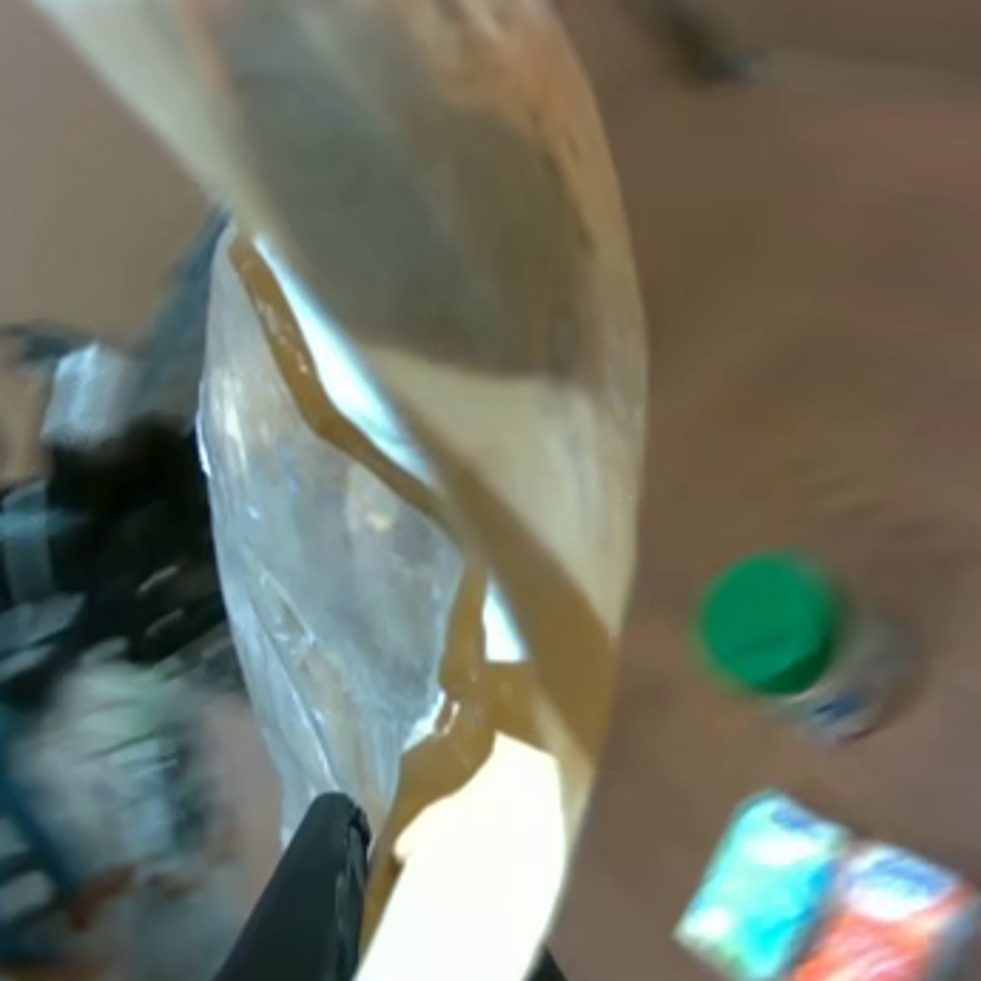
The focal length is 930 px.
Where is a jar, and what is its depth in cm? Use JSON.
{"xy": [808, 652], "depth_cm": 39.7}
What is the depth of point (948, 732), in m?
0.418
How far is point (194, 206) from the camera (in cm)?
85.0
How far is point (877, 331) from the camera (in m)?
0.559
